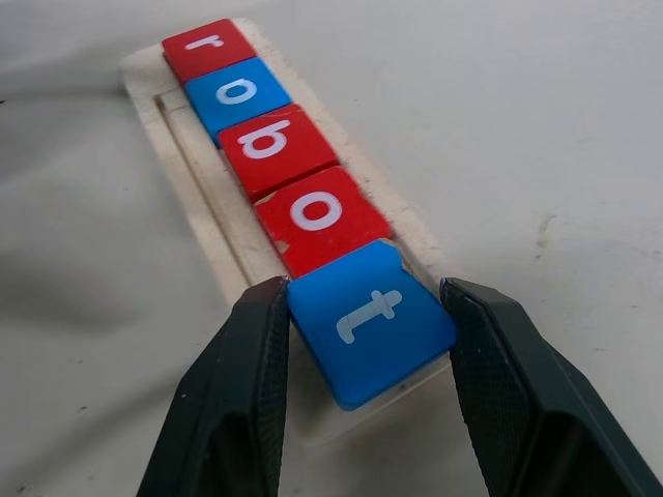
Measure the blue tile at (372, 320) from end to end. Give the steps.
Actual size ≈ 3.3 cm
Opposite edges: (339, 258), (403, 378)
Size in the image = √((403 - 339)² + (378 - 258)²) = 136 px
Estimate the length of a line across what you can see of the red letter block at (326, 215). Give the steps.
Actual size ≈ 3.1 cm
Opposite edges: (271, 241), (365, 198)
Size in the image = √((365 - 271)² + (241 - 198)²) = 103 px
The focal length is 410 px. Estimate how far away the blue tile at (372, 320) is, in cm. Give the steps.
Distance = focal length · actual size / size in the image = 410 · 3.3 / 136 = 9.9 cm
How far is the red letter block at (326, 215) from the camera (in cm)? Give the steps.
Distance = focal length · actual size / size in the image = 410 · 3.1 / 103 = 12.3 cm
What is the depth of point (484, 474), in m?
0.079
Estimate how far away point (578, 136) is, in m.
0.146
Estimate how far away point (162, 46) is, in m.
0.171
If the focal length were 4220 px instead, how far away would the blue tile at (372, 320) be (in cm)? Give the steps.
Distance = focal length · actual size / size in the image = 4220 · 3.3 / 136 = 102.4 cm
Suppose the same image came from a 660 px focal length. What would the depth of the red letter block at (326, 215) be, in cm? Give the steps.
Distance = focal length · actual size / size in the image = 660 · 3.1 / 103 = 19.9 cm
